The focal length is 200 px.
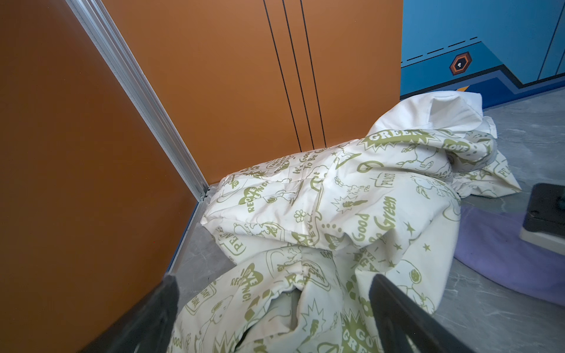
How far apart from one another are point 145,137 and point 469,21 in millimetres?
839

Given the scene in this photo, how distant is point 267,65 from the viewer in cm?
51.9

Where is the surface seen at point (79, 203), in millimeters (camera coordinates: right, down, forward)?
(-357, 49, 354)

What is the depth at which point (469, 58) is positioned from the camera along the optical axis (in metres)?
0.476

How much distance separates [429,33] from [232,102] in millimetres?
514

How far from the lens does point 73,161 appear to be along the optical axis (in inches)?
14.27

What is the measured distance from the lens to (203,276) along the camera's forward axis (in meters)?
0.369

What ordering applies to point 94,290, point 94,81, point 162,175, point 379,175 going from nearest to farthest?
point 379,175 < point 94,290 < point 94,81 < point 162,175

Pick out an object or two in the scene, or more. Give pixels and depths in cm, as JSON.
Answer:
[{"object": "printed cloth", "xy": [336, 198], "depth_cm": 22.4}]

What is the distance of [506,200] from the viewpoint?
31.2 cm

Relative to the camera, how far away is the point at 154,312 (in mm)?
76

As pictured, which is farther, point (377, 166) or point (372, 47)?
point (372, 47)

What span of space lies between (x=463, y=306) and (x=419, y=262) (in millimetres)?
76

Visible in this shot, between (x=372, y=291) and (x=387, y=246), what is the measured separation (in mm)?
127

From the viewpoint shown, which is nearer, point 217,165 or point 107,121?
point 107,121

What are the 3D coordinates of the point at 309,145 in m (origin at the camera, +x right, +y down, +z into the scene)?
(0.097, -0.083, 0.625)

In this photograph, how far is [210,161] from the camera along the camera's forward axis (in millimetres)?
686

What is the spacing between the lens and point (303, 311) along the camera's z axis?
0.490 ft
